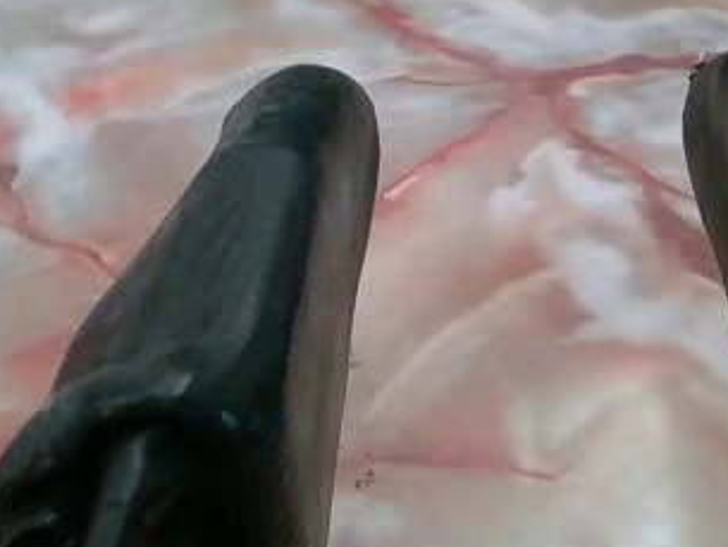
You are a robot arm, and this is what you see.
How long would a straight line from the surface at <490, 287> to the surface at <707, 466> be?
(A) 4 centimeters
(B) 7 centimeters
B
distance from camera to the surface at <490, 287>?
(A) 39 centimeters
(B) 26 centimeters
B
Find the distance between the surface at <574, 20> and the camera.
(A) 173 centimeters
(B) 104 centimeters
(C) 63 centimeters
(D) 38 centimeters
D
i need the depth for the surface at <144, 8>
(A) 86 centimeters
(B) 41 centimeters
B
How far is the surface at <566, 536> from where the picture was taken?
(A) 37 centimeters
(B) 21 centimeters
B
